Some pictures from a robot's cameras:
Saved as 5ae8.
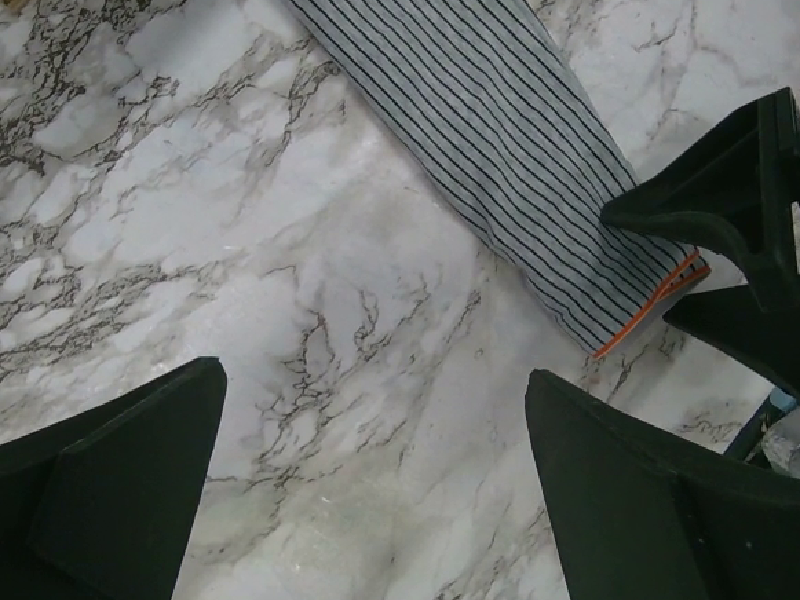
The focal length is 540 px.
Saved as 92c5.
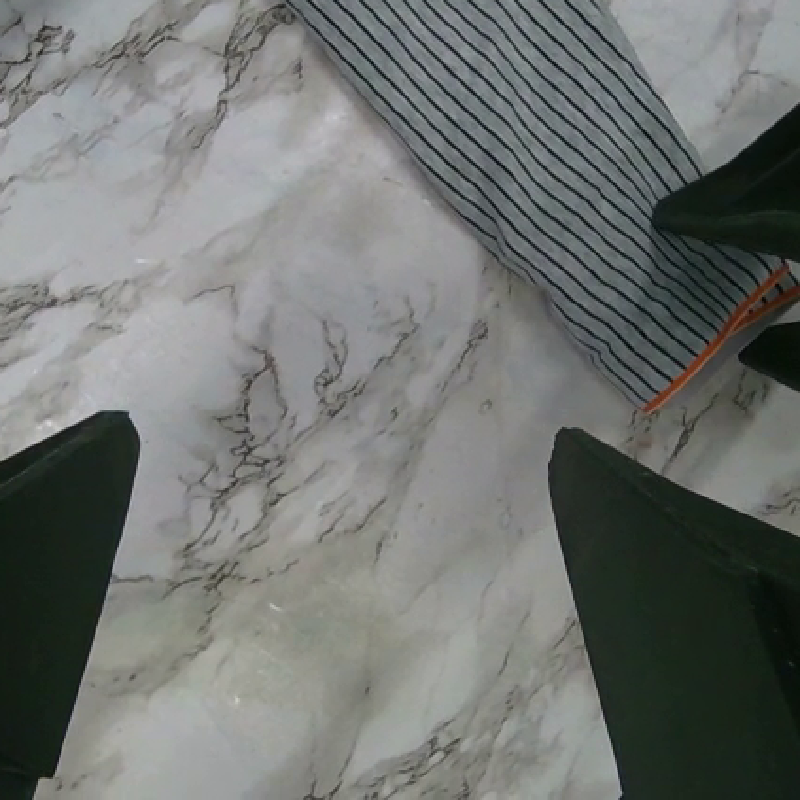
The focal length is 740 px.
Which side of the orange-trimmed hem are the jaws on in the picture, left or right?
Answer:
Left.
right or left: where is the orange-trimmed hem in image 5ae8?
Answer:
Right.
